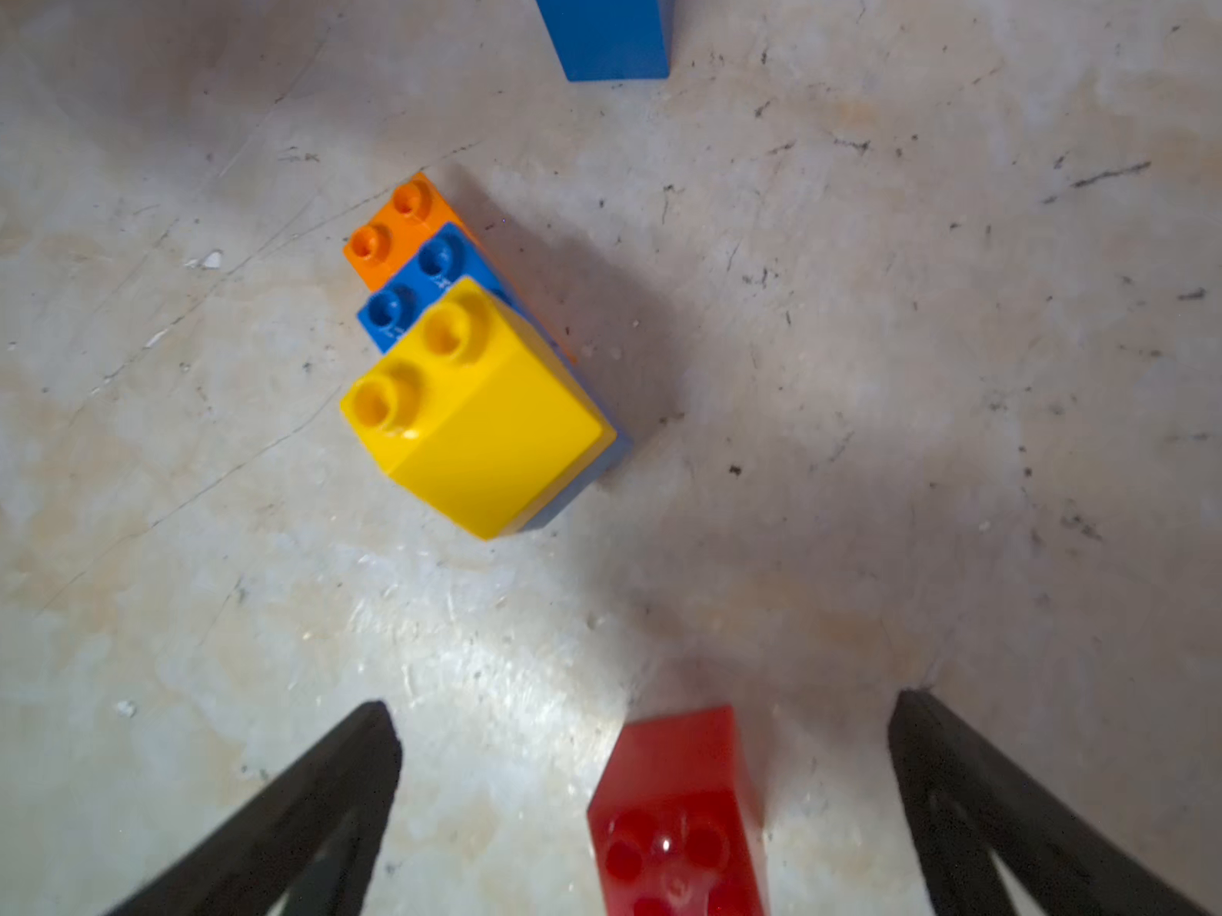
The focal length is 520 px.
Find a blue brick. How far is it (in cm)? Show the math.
Pixel: (611, 29)
Opposite edges: (551, 37), (670, 37)
Size in pixels = 670 − 551 = 119 px
Physical size ≈ 3.4 cm
Distance from the camera = focal length × physical size ÷ size in pixels = 520 × 3.4 ÷ 119 = 14.9 cm
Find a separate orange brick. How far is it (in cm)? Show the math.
Pixel: (416, 212)
Opposite edges: (354, 269), (445, 201)
Size in pixels = √((445 − 354)² + (269 − 201)²) = 114 px
Physical size ≈ 3.1 cm
Distance from the camera = focal length × physical size ÷ size in pixels = 520 × 3.1 ÷ 114 = 14.1 cm
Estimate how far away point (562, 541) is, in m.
0.153
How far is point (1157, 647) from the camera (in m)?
0.128
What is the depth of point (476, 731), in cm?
15.4
